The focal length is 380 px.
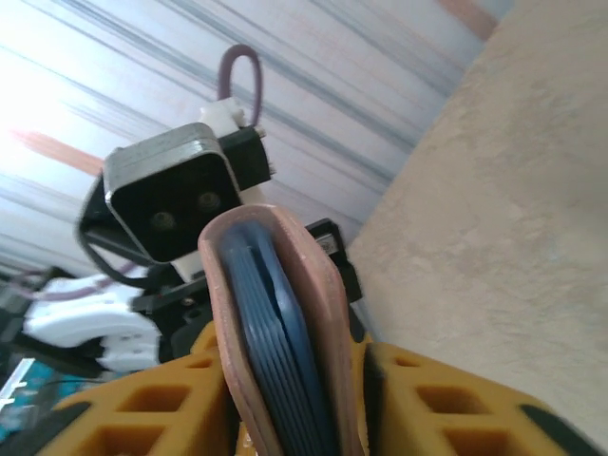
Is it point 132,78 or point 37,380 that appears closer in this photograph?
point 37,380

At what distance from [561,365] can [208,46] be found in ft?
1.984

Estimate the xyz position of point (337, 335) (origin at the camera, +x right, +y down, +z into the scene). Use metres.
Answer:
(0.007, 0.022, 0.074)

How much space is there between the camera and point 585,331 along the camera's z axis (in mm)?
297

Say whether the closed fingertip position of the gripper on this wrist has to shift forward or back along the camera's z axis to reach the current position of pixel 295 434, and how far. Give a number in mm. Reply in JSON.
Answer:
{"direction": "back", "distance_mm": 21}

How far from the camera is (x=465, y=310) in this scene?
409 millimetres

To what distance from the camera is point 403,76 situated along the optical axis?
0.646 m

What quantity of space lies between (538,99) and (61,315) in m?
0.572

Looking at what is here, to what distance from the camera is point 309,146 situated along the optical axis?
679 mm

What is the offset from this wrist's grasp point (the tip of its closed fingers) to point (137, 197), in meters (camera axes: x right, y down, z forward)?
(-0.059, -0.044, 0.038)

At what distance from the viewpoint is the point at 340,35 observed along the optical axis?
0.604 meters

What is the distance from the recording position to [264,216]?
0.095 metres

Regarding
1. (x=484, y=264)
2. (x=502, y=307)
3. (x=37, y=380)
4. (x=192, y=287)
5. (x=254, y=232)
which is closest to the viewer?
(x=254, y=232)

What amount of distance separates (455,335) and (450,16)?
20.27 inches

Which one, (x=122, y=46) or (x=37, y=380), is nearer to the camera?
(x=37, y=380)

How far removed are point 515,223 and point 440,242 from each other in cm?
10.7

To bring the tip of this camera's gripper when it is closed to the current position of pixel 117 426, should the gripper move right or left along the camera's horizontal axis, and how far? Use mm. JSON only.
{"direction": "left", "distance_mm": 30}

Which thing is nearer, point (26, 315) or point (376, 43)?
point (26, 315)

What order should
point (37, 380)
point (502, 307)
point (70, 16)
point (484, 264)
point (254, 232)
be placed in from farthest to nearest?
point (70, 16) → point (37, 380) → point (484, 264) → point (502, 307) → point (254, 232)

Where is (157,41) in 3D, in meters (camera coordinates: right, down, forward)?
(-0.223, -0.284, 0.573)

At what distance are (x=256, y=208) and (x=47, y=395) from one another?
21.62 inches

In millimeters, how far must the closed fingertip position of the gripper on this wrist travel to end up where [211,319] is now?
71

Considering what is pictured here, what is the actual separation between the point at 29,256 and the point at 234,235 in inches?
31.17

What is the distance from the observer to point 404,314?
49.2cm

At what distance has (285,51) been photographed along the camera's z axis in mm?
604

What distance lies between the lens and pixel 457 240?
0.462m

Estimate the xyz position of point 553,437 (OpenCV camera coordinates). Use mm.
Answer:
(37, 31, 55)
